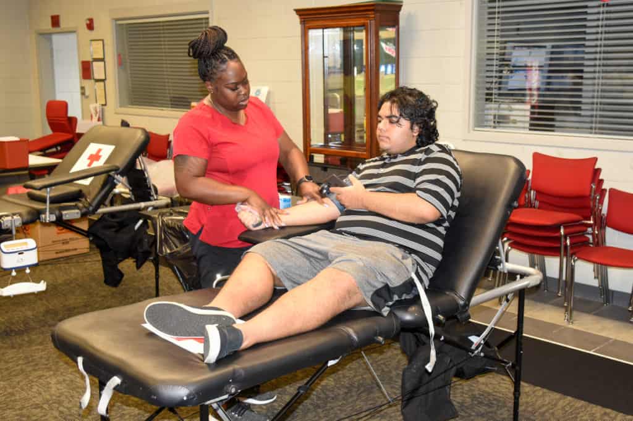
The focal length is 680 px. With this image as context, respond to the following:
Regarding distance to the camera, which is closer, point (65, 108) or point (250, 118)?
point (250, 118)

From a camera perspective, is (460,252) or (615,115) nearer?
(460,252)

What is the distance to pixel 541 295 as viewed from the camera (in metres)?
4.00

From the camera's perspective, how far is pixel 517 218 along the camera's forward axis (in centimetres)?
367

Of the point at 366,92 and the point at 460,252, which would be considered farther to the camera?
the point at 366,92

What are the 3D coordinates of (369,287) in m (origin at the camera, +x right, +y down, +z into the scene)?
(0.16, 0.23, 2.04)

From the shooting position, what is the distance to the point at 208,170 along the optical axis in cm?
241

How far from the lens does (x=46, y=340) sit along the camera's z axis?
11.1ft

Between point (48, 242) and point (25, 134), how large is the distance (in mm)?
4902

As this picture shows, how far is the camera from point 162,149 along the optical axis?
6090mm

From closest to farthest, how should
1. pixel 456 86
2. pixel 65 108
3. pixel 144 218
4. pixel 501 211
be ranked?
1. pixel 501 211
2. pixel 144 218
3. pixel 456 86
4. pixel 65 108

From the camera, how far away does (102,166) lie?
142 inches

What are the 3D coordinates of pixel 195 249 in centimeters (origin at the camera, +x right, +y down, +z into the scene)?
(-44, 14, 247)

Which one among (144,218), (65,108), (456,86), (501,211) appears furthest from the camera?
(65,108)

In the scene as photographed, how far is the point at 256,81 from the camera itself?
590 centimetres

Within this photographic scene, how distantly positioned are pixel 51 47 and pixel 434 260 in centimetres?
825

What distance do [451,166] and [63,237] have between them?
344cm

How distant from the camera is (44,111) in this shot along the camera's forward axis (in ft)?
29.6

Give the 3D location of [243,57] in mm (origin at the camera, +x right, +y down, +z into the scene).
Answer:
(-636, -1345, 5980)

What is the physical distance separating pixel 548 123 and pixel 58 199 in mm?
2860

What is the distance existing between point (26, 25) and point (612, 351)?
842 centimetres

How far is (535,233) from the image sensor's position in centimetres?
365

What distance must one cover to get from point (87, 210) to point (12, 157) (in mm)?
2031
